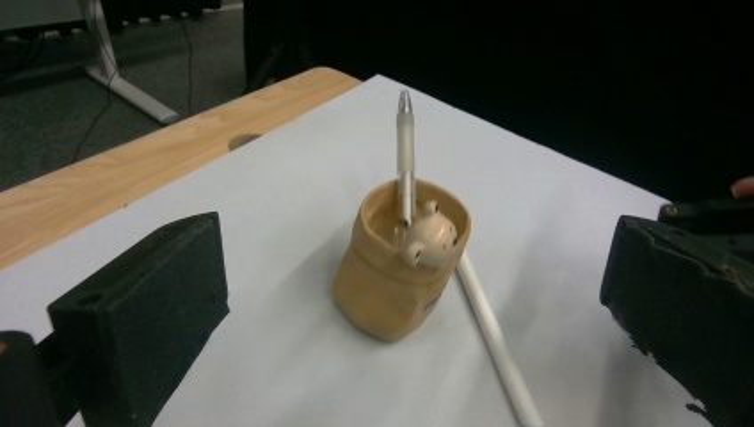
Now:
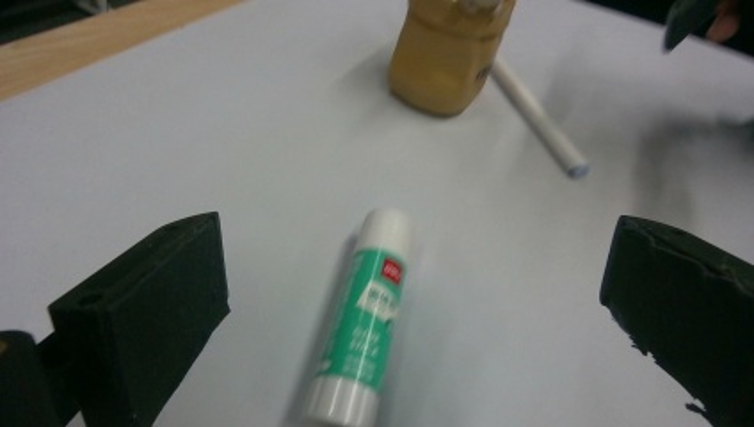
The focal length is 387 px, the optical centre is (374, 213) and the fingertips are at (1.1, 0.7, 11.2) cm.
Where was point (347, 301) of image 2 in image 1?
out of view
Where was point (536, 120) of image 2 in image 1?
[493, 345]
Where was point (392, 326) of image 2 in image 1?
out of view
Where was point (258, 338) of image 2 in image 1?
out of view
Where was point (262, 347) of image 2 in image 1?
out of view
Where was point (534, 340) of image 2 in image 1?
out of view
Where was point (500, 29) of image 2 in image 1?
[448, 272]
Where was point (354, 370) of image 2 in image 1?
out of view
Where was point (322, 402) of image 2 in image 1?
out of view
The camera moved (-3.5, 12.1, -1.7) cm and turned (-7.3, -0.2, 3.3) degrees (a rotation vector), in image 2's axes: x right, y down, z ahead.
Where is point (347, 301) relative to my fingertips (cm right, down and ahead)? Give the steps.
In image 1: out of view, so can't triangulate
Depth by eye ~ 15.1 cm
Right of the camera = (x - centre x) * depth / focal length = (347 - 374) * 15.1 / 387 = -1.1 cm
Down from the camera = (y - centre y) * depth / focal length = (301 - 213) * 15.1 / 387 = 3.4 cm
From the fingertips = (right, down, depth) - fingertips = (-1.1, 3.4, 15.1) - (1.1, 0.7, 11.2) = (-2.2, 2.7, 3.9) cm
Between the fingers? no
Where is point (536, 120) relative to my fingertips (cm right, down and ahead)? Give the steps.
In image 1: (493, 345)
Lens distortion: small
Without the rotation = (493, 345) rotated by (7.3, 0.2, -3.3) degrees = (496, 285)
Shift in y = 285 - 120 = 165 px
Pixels from centre = 285 - 213 = 72 px
Depth = (focal length * move down - pixels from centre * move ahead) / shift = (387 * 12.1 - 72 * (-1.7)) / 165 = (4682.7 - (-122.4)) / 165 = 4805.1 / 165 = 29.1 cm
Right of the camera = (x - centre x) * depth / focal length = (536 - 374) * 29.1 / 387 = 12.2 cm
Down from the camera = (y - centre y) * depth / focal length = (120 - 213) * 29.1 / 387 = -7.0 cm
From the fingertips = (right, down, depth) - fingertips = (12.2, -7.0, 29.1) - (1.1, 0.7, 11.2) = (11.1, -7.7, 17.9) cm
Between the fingers? no
